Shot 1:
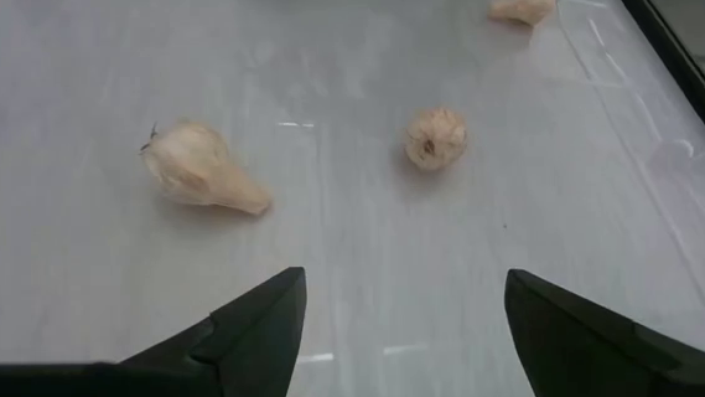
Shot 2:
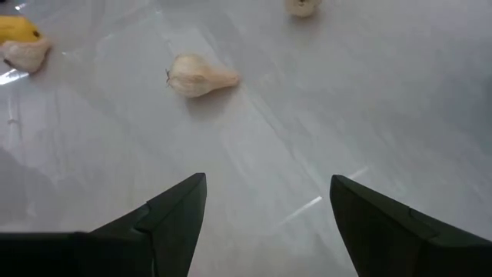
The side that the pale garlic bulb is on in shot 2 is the left.
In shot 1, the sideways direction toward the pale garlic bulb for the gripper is right.
